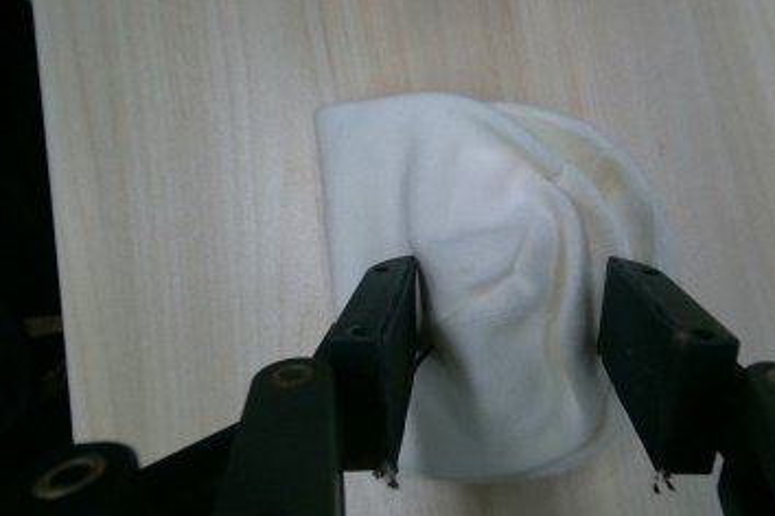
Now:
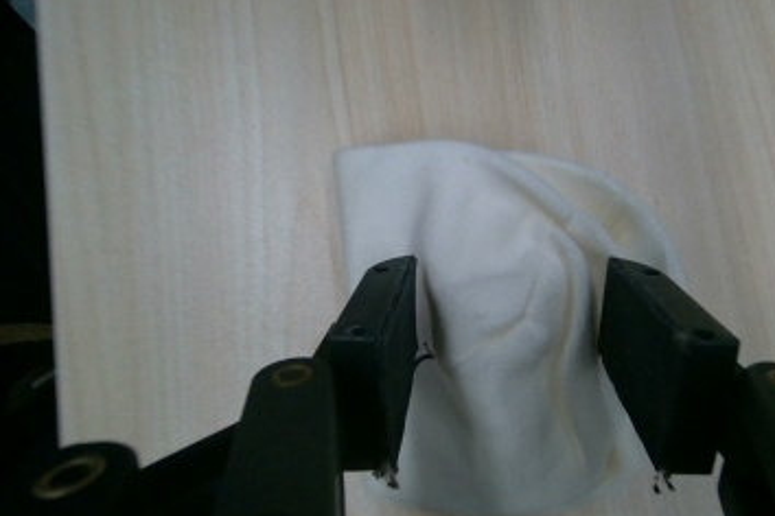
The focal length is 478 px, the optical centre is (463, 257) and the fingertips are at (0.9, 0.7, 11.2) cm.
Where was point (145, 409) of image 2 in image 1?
[150, 405]
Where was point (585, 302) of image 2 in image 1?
[579, 258]
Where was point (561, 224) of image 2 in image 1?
[551, 178]
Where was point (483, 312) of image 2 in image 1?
[470, 266]
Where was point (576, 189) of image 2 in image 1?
[565, 142]
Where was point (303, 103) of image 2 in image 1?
[287, 68]
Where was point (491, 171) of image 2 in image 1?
[477, 124]
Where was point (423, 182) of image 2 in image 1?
[407, 137]
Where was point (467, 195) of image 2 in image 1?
[453, 150]
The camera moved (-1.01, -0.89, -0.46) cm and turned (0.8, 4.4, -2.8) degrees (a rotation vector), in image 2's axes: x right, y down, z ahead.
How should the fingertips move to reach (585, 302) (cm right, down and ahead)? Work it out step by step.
In image 1: (579, 258)
Lens distortion: small
Corrected for the turn = (579, 258) rotated by (-0.8, -4.4, 2.8) degrees = (540, 269)
Shift in x = 540 - 585 = -45 px
Pixels from centre = 540 - 463 = 77 px
Depth = (focal length * move right - pixels from centre * move ahead) / shift = (478 * (-1.01) - 77 * (-0.46)) / (-45) = (-482.78 - (-35.42)) / (-45) = -447.36 / (-45) = 9.9 cm
Right of the camera = (x - centre x) * depth / focal length = (585 - 463) * 9.9 / 478 = 2.5 cm
Down from the camera = (y - centre y) * depth / focal length = (302 - 257) * 9.9 / 478 = 0.9 cm
From the fingertips = (right, down, depth) - fingertips = (2.5, 0.9, 9.9) - (0.9, 0.7, 11.2) = (1.6, 0.2, -1.3) cm
Would closing now pinch that exact spot? yes
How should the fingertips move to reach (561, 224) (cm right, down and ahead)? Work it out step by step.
In image 1: (551, 178)
Lens distortion: small
Corrected for the turn = (551, 178) rotated by (-0.8, -4.4, 2.8) degrees = (517, 189)
Shift in x = 517 - 561 = -44 px
Pixels from centre = 517 - 463 = 54 px
Depth = (focal length * move right - pixels from centre * move ahead) / shift = (478 * (-1.01) - 54 * (-0.46)) / (-44) = (-482.78 - (-24.84)) / (-44) = -457.94 / (-44) = 10.4 cm
Right of the camera = (x - centre x) * depth / focal length = (561 - 463) * 10.4 / 478 = 2.1 cm
Down from the camera = (y - centre y) * depth / focal length = (224 - 257) * 10.4 / 478 = -0.7 cm
From the fingertips = (right, down, depth) - fingertips = (2.1, -0.7, 10.4) - (0.9, 0.7, 11.2) = (1.2, -1.4, -0.8) cm
Would closing now pinch that exact spot? maybe
